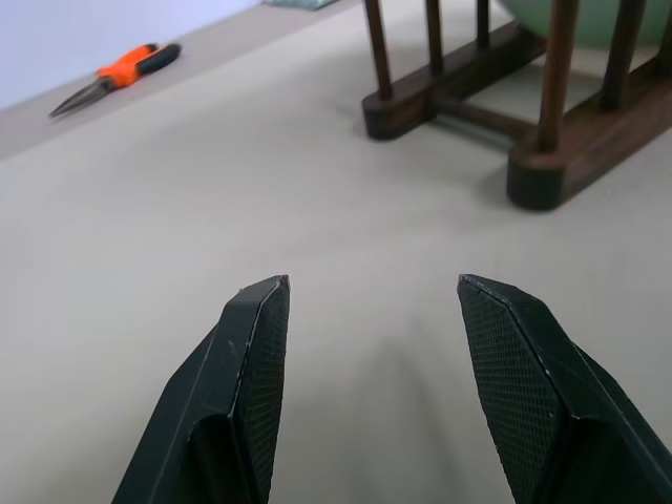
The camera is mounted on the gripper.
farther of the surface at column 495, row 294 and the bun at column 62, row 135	No bun visible
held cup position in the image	Not found
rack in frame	Yes
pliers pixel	column 121, row 76
